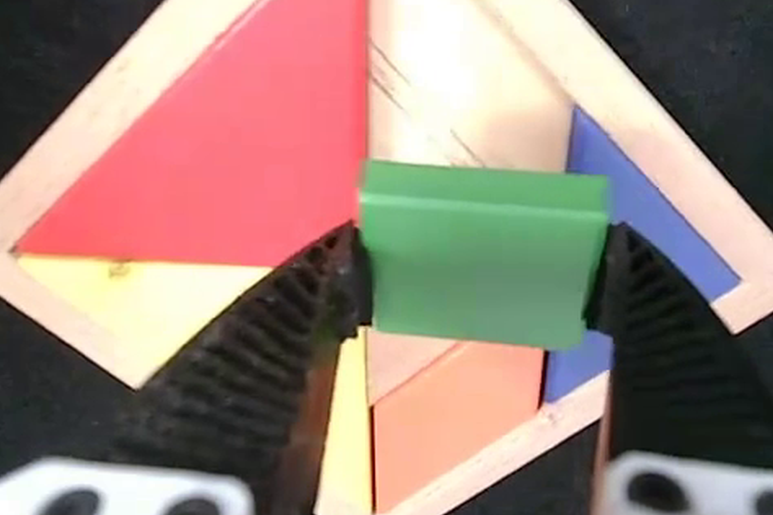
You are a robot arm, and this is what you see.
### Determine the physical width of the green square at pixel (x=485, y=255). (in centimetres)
about 3.8 cm

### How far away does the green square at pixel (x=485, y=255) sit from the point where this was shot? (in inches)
about 4.7 in

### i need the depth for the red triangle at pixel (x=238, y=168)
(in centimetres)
about 13.9 cm

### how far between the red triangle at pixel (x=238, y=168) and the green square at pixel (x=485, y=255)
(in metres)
about 0.051 m

